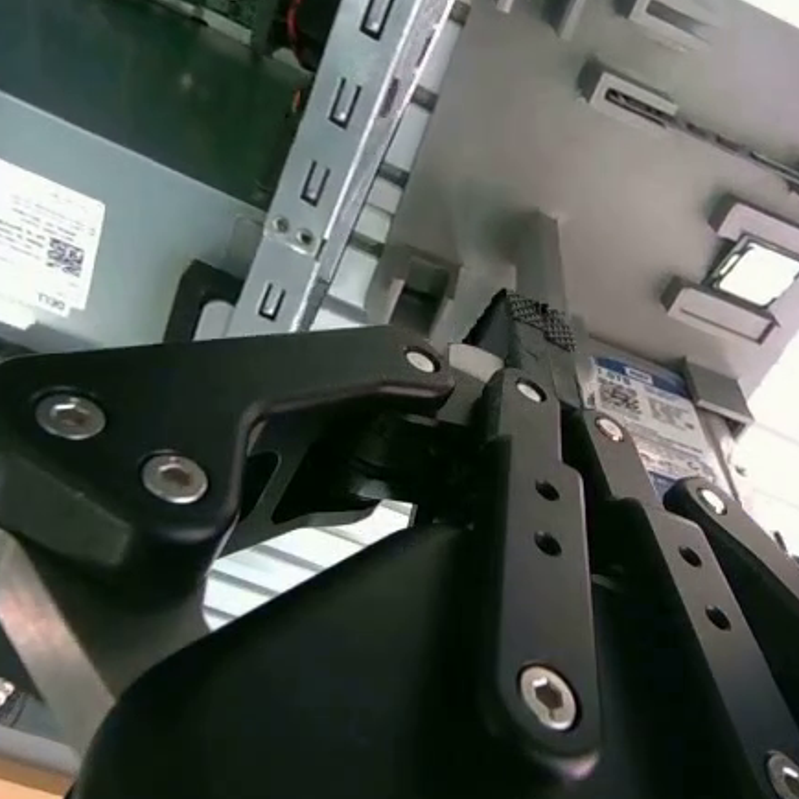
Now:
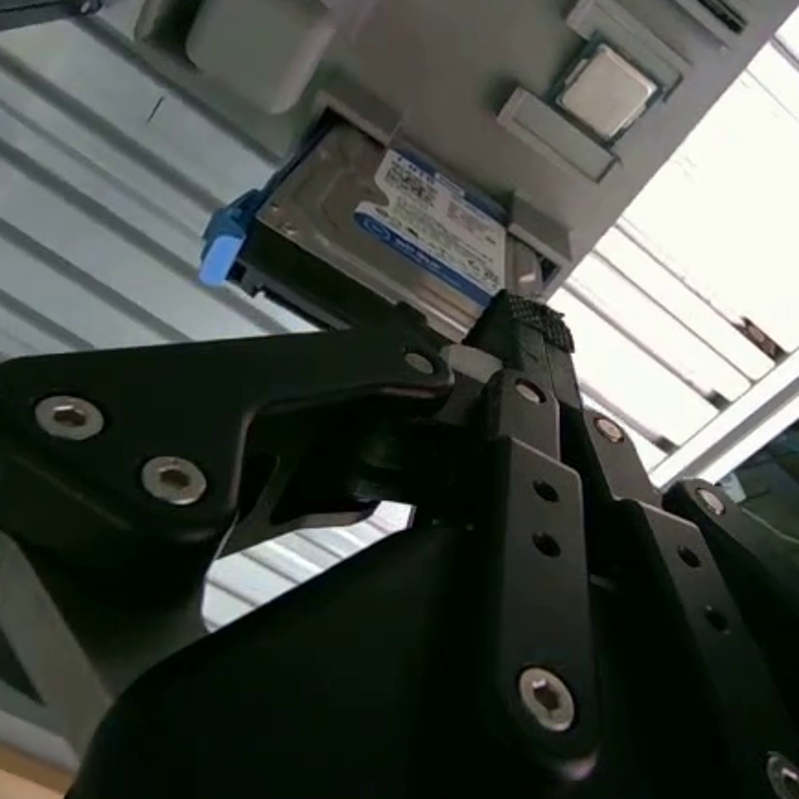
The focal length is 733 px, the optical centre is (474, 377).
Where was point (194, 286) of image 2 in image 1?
hidden
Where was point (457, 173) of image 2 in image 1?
[636, 355]
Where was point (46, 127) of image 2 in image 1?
hidden
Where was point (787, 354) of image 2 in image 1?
out of view
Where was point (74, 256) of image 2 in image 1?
hidden
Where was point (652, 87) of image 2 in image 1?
out of view
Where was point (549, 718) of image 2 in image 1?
on the gripper
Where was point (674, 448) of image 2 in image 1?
out of view
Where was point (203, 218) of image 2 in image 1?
hidden
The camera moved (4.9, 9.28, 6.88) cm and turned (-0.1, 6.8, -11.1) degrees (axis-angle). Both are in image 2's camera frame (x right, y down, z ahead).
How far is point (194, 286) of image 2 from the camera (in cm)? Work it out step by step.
Match in image 1: hidden, so can't triangulate
Estimated depth ≈ 37.9 cm
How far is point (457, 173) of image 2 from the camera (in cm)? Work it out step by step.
Match in image 1: (636, 355)
Lens distortion: small
Corrected for the turn = (636, 355) rotated by (0.1, -6.8, 11.1) degrees = (549, 377)
Parallax in y = 377 - 173 = 204 px
Pixels from centre = 377 - 377 = 0 px
Depth = (focal length * move down - pixels from centre * move ahead) / parallax = (733 * 9.28 - 0 * 6.88) / 204 = (6802.24 - 0) / 204 = 6802.24 / 204 = 33.3 cm
